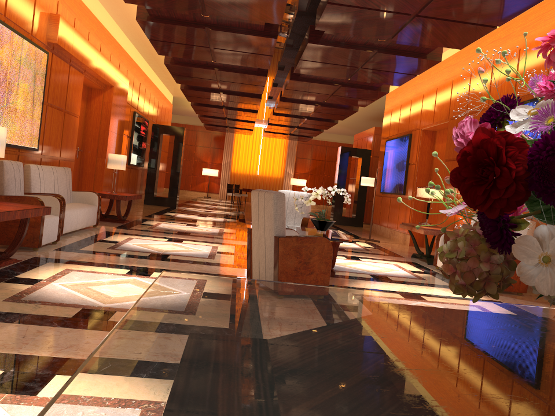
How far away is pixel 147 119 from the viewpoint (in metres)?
15.8

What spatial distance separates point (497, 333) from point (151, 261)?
16.9 feet

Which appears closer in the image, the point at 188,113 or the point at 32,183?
the point at 32,183

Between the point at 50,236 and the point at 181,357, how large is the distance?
5.79 meters

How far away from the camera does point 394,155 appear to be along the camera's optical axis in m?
13.0

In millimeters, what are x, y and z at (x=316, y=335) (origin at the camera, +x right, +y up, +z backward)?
(73, -236, -961)

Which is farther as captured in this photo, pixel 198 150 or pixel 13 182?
pixel 198 150

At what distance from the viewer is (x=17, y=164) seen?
19.8 feet

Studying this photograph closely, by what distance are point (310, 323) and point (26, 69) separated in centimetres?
699

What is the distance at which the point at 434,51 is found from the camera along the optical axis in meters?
8.06

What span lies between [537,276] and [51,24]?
823 cm

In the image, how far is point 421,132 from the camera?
11450 millimetres

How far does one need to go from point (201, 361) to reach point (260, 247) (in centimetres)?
410

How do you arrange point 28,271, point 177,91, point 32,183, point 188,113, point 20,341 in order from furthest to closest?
point 188,113, point 177,91, point 32,183, point 28,271, point 20,341

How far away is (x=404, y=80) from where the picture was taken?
962 cm

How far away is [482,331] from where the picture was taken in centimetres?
113

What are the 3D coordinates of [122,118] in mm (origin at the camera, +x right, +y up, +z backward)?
(-3619, 2103, -11994)

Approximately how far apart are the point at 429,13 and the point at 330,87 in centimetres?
504

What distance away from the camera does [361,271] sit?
6938 mm

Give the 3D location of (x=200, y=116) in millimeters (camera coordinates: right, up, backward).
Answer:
(-2893, 3462, -19211)

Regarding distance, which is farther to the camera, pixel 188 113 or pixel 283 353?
pixel 188 113

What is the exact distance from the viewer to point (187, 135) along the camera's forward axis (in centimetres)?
2722

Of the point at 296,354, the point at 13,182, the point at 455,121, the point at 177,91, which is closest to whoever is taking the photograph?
the point at 296,354
